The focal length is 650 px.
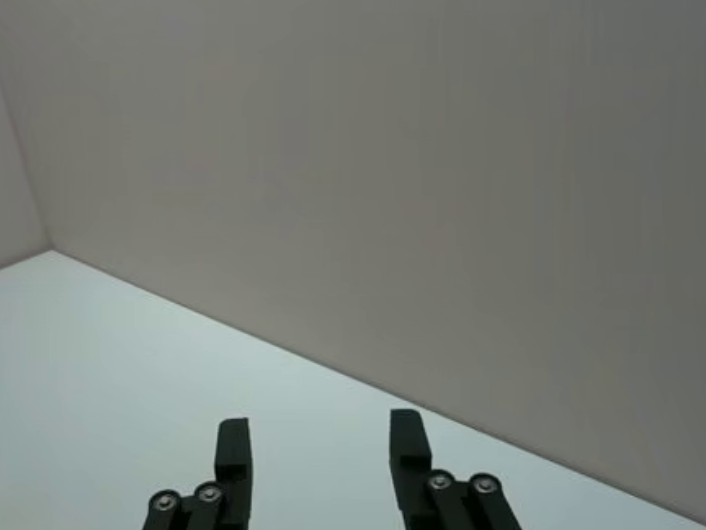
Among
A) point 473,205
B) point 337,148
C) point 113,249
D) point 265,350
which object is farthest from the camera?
point 113,249

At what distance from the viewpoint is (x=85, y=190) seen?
0.786 metres

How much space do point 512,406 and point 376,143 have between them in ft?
0.713

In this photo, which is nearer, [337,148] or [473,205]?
[473,205]

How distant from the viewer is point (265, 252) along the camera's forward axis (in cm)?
60.7

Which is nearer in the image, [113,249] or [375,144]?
[375,144]

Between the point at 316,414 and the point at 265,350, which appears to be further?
the point at 265,350

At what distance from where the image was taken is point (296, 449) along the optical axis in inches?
19.18

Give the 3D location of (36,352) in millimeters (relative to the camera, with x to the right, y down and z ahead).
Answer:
(-319, 88, 626)

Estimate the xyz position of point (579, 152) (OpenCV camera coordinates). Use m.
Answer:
(0.126, -0.063, 0.370)

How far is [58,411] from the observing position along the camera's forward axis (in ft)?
1.792

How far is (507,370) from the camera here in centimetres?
47.7

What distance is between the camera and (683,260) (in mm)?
359

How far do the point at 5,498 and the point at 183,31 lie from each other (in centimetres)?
40.4

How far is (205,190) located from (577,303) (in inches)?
14.51

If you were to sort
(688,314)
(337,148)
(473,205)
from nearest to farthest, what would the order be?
(688,314), (473,205), (337,148)

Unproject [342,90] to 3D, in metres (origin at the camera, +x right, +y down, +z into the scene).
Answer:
(-0.008, -0.127, 0.467)

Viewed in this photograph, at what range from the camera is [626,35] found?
0.327 m

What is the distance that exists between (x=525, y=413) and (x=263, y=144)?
298 mm

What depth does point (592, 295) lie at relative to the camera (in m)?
0.405

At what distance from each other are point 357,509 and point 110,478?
0.627ft

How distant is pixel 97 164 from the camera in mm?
738

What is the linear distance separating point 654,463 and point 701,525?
0.145 ft
